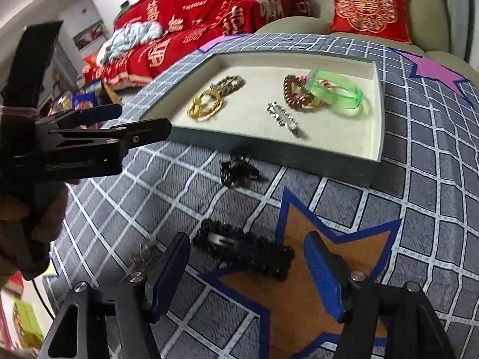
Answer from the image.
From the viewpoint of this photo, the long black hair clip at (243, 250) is 15.0 cm away.
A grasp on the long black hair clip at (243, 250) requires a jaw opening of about 3.0 cm.
